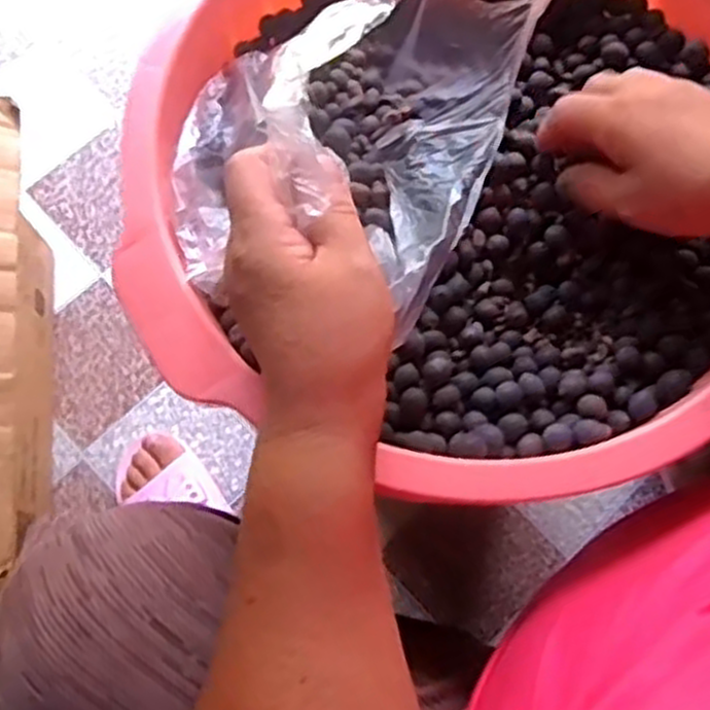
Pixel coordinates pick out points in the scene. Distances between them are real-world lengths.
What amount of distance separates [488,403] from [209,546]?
0.154 m

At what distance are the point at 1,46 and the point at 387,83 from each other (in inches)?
28.38

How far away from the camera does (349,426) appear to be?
1.039 feet

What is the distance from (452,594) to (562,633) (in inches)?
17.74

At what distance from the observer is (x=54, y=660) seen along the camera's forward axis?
1.141ft

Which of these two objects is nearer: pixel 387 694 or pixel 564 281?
pixel 387 694

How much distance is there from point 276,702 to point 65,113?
846 mm

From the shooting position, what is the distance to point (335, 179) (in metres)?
0.352

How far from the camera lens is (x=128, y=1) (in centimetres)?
101.7

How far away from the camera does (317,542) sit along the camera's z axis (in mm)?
307

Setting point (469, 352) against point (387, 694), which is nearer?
point (387, 694)

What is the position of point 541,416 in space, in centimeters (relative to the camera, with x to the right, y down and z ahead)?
(9.6, 3.2, 42.2)

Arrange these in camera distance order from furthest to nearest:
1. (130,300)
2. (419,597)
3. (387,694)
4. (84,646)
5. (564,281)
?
(419,597)
(564,281)
(130,300)
(84,646)
(387,694)

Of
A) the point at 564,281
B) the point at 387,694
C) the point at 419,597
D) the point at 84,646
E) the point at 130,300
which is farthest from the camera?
the point at 419,597

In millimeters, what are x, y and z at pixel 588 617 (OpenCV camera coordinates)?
(103, 116, 361)

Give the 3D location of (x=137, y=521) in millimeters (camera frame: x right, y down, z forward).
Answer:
(-106, 81, 406)

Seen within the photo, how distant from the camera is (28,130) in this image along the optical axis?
3.158ft

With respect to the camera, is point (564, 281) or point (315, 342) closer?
point (315, 342)

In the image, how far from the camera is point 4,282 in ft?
1.985

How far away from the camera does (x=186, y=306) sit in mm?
396

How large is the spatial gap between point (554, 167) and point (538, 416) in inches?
6.06

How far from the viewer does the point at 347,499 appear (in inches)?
12.42

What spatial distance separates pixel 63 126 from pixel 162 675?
784mm
